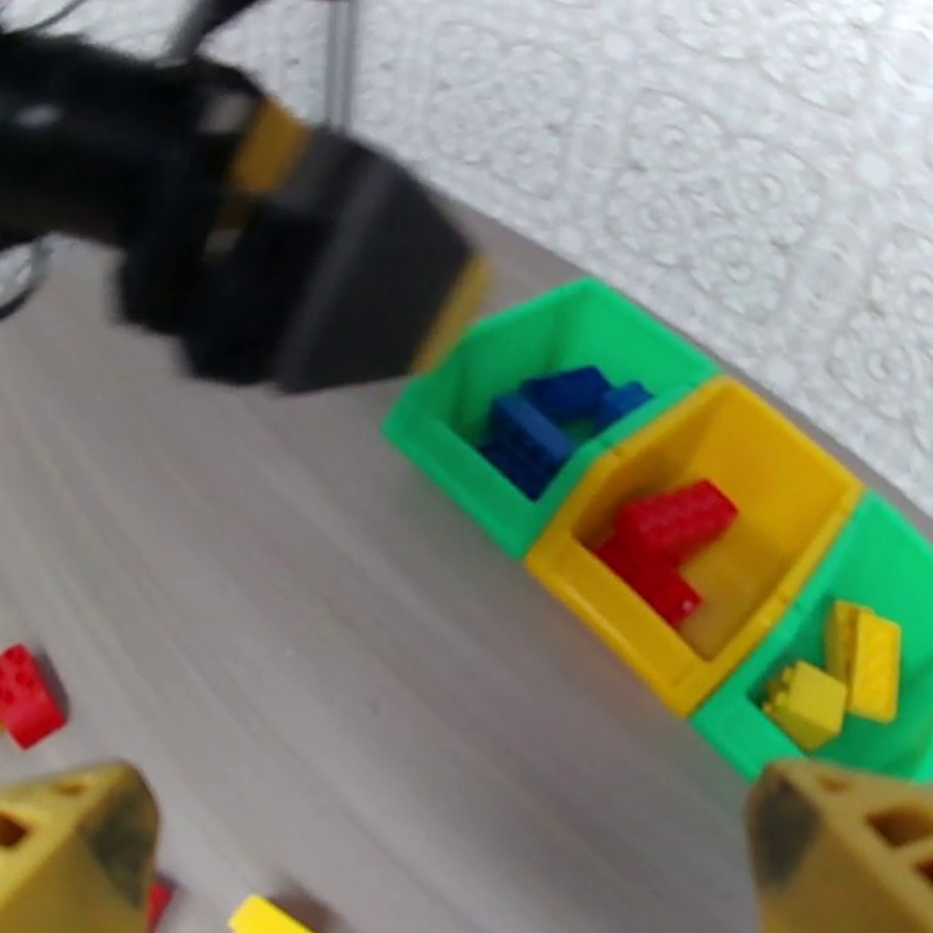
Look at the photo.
Q: For the red lego at pixel (26, 706), the stationary target, which direction must the small yellow lego at pixel (805, 700) be moved horizontally in the image?
(1) left (2) right
A: 1
Q: Is the Euclidean distance from the gripper fingertips to the yellow bin at pixel (724, 435) greater than 60 centimetres?
(1) Yes (2) No
A: 2
Q: If the robot picked up the small yellow lego at pixel (805, 700), which way would it have to carry it in the image to reach the yellow bin at pixel (724, 435), down or up?
(1) up (2) down
A: 1
Q: camera-relative depth of the yellow bin at pixel (724, 435) versus the red lego at pixel (26, 706): closer or farther?
(1) closer (2) farther
A: 2
Q: To place the red lego at pixel (26, 706) at the yellow bin at pixel (724, 435), would a person move it down or up in the picture?
(1) down (2) up
A: 2
